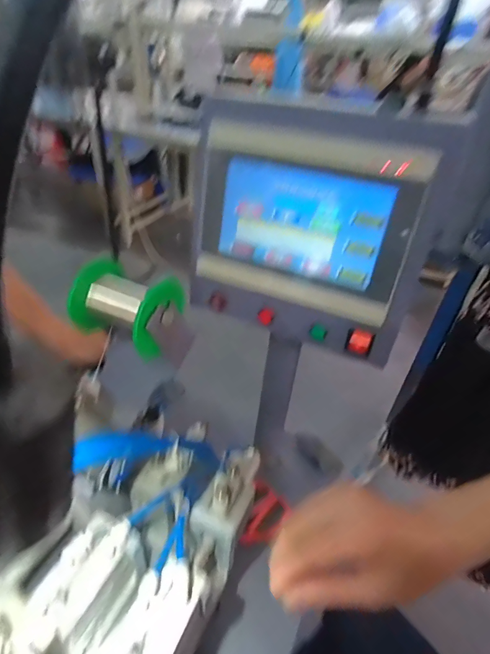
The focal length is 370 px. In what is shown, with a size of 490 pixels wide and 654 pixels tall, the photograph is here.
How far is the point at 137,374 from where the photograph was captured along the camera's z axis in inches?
13.93

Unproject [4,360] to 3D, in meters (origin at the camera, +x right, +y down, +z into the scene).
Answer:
(-0.059, 0.008, 0.092)

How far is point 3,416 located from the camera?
0.287ft

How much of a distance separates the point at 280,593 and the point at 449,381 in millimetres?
784

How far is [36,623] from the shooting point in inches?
10.48

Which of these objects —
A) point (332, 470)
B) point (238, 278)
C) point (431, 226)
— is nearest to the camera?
point (238, 278)

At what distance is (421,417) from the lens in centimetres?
95.8

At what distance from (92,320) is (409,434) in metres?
0.913

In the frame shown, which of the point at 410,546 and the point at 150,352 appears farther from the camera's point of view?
the point at 150,352

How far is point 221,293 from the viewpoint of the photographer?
15.99 inches

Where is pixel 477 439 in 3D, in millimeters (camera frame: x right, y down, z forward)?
(542, 263, 875)

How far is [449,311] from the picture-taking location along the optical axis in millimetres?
807

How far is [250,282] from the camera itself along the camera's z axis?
38.9 centimetres

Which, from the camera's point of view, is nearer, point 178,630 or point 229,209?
point 178,630

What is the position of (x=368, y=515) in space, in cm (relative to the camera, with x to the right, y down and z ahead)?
(8.2, 12.5, 25.0)

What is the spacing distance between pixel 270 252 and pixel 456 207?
449 mm

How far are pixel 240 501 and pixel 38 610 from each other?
0.581 ft

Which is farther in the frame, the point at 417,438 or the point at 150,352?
the point at 417,438

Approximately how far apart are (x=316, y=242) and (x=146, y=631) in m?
0.340

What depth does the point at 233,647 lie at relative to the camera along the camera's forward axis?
0.391 metres

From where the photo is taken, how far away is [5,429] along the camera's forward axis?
0.282 ft

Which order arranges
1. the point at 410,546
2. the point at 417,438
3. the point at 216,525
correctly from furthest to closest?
1. the point at 417,438
2. the point at 216,525
3. the point at 410,546

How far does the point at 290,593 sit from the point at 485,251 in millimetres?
633
